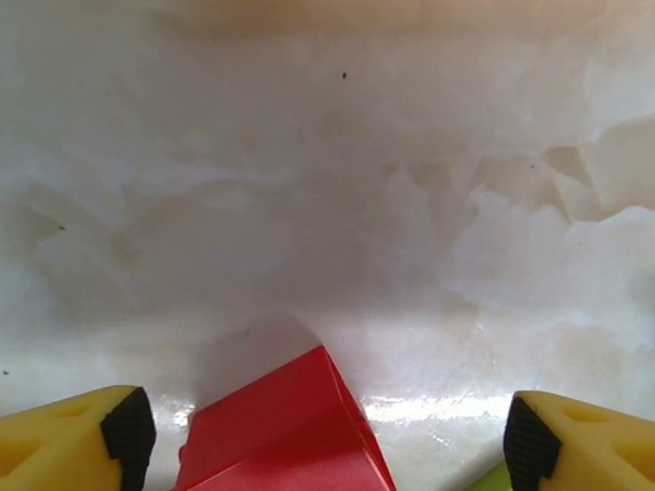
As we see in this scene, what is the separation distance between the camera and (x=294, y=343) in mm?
129

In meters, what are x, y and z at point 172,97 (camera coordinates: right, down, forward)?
(-0.036, -0.034, 0.114)

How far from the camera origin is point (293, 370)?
124 mm

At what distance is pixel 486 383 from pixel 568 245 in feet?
0.14

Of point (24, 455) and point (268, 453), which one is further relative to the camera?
point (268, 453)

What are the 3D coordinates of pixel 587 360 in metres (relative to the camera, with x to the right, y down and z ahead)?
(0.074, 0.032, 0.141)

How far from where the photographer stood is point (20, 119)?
11.0cm

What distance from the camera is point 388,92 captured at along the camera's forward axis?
12.0cm

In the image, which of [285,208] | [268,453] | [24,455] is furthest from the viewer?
[285,208]

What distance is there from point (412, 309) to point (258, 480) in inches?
2.21

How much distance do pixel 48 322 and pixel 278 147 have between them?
0.230 feet

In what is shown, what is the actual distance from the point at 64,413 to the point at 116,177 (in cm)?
5.7

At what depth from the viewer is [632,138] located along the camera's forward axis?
131mm

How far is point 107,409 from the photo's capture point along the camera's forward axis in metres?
0.08

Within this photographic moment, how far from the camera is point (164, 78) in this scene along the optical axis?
0.11 meters

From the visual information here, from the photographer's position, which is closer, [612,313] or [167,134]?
[167,134]

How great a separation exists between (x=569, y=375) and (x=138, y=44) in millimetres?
142

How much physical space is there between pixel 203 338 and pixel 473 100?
0.296 ft

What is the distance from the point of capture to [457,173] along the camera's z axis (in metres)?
0.13

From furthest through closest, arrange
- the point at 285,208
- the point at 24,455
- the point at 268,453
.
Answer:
1. the point at 285,208
2. the point at 268,453
3. the point at 24,455

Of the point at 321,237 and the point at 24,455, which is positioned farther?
the point at 321,237

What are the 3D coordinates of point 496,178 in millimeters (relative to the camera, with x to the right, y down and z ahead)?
(44, -17, 128)

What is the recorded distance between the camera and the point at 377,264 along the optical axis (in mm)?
128
